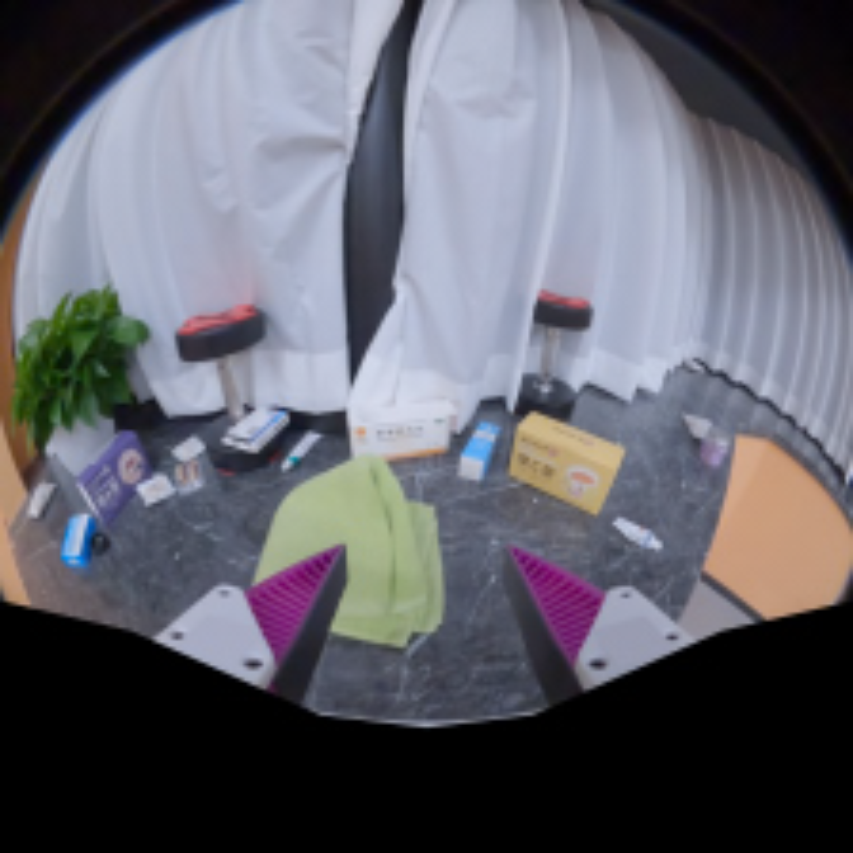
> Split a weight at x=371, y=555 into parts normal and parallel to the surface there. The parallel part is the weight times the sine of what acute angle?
1 deg
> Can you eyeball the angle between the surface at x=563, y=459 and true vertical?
3 deg
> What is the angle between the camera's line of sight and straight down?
58 deg
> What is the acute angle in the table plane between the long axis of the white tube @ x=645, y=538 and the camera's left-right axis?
54 deg
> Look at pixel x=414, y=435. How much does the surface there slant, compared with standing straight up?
4 deg
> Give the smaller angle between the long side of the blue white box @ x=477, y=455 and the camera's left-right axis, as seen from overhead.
63 deg
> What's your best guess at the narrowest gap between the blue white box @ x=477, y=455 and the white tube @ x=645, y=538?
22.6 cm
